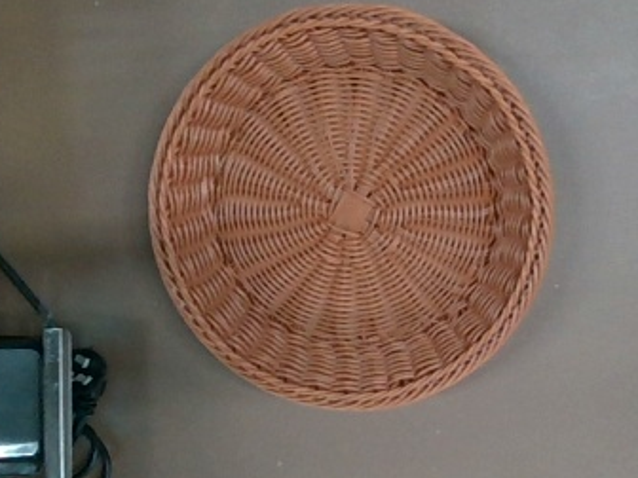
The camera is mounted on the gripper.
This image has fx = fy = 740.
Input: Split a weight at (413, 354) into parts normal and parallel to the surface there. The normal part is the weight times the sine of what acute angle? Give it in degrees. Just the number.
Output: 44
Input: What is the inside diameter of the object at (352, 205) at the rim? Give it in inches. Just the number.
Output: 10.9
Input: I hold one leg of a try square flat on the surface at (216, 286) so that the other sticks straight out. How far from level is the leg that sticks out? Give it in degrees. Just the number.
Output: 45
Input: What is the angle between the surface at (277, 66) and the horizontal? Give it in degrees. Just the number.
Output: 49
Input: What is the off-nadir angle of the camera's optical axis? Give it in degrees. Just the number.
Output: 12
